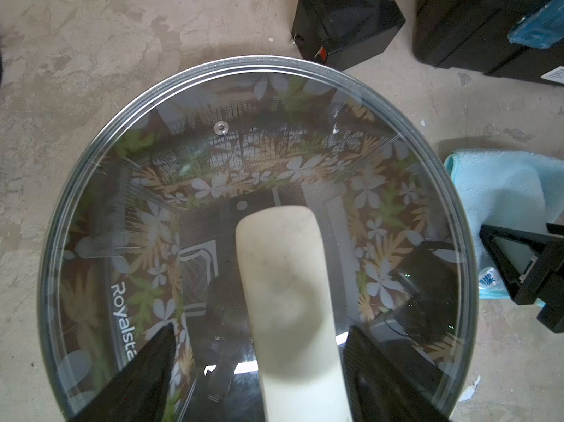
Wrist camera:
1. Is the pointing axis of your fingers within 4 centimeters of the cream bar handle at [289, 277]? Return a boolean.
true
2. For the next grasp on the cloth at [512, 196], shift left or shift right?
My answer: right.
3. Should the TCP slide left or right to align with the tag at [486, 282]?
My answer: right.
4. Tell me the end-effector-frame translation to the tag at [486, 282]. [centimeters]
The TCP reaches the tag at [486, 282] after a tool-frame translation of 25.0 centimeters to the right, 10.1 centimeters down and 13.7 centimeters forward.
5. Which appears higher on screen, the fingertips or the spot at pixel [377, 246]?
In the photo, the spot at pixel [377, 246] appears higher than the fingertips.
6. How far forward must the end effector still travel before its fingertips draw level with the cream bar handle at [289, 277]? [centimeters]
The cream bar handle at [289, 277] is 2.1 centimeters ahead.
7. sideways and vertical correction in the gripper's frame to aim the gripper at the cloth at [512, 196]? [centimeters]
The alignment correction needed for the cloth at [512, 196] in the gripper's frame is 29.3 centimeters to the right and 2.7 centimeters down.
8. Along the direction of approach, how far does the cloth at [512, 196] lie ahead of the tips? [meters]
0.189 meters from the fingertips.
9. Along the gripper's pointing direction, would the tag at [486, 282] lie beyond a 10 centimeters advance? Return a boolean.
true
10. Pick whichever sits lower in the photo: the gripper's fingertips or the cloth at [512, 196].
In the photo, the gripper's fingertips appear lower than the cloth at [512, 196].
